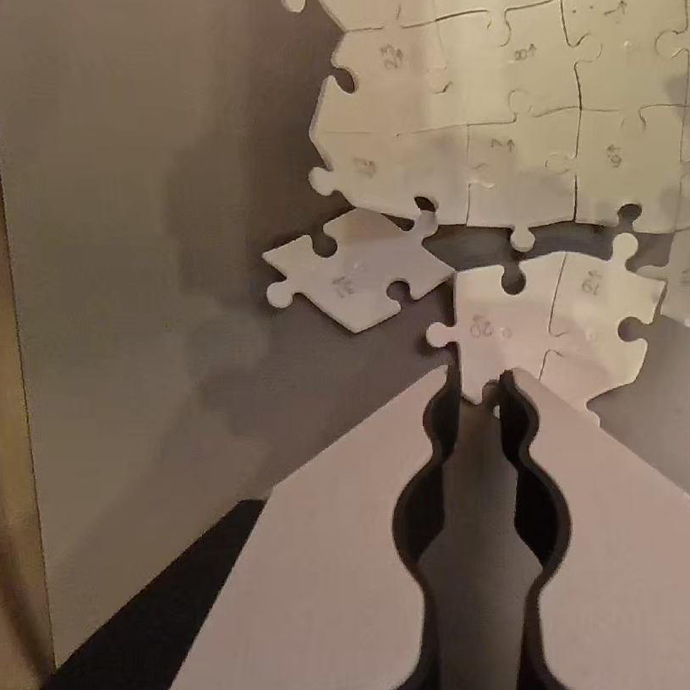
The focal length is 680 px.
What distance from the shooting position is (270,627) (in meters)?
0.08

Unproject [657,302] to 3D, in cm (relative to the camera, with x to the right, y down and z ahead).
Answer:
(7.3, -1.0, 15.0)

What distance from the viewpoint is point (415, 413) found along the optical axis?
114 mm

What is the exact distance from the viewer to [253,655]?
0.238 ft

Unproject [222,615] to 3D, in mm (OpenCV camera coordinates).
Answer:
(-13, 31, 78)

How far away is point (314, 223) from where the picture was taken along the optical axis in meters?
0.17

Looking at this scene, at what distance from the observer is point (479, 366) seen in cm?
15.4

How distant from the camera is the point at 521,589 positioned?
13.9 centimetres

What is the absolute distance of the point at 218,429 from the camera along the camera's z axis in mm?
158

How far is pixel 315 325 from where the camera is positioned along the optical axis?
0.16 m

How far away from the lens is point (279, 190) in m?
0.17
